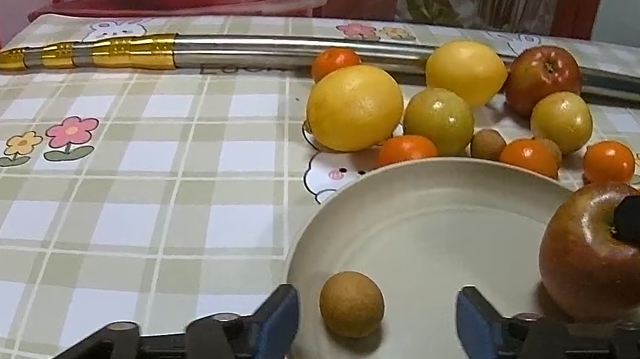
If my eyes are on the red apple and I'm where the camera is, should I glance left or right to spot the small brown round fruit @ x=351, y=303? Left
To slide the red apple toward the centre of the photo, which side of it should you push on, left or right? Right
